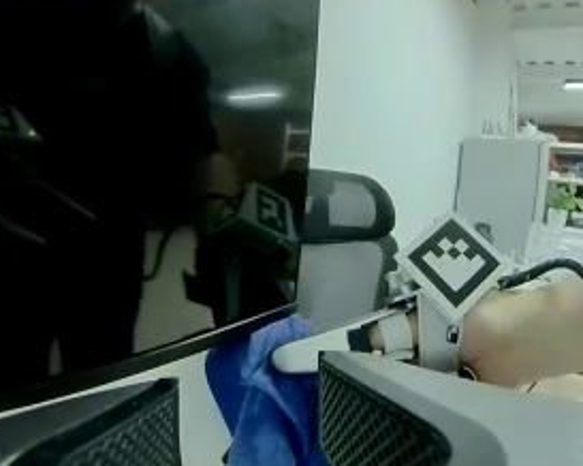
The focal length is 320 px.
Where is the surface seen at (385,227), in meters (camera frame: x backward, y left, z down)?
(-0.813, -0.238, -0.012)

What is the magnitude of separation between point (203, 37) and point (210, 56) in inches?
0.50

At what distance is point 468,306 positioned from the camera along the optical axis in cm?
22.6

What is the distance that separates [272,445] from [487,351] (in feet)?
0.57

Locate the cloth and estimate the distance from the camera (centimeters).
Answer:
(259,407), 22.6 centimeters

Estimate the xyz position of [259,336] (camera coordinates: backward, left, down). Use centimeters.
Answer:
(-26.6, 2.6, 8.8)

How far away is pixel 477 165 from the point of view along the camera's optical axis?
1827 mm

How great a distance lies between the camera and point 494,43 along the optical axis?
214.6cm

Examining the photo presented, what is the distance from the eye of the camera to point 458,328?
0.741 ft

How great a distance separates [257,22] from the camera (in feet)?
0.66

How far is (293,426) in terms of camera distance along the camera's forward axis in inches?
8.95

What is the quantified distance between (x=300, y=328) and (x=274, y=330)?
25 mm

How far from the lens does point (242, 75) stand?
8.00 inches

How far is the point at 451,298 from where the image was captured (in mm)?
232
